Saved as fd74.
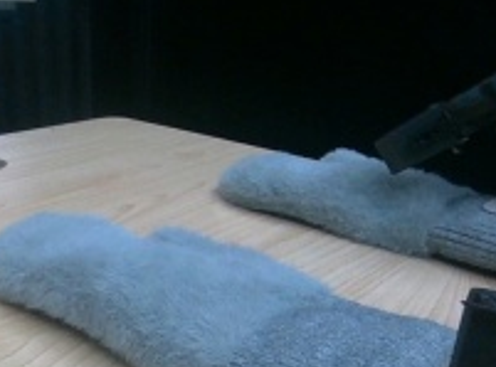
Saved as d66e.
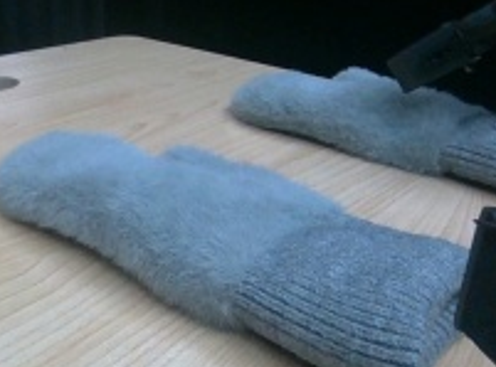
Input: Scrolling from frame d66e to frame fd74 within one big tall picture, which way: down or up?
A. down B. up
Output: B
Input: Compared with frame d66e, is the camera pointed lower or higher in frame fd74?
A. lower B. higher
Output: B
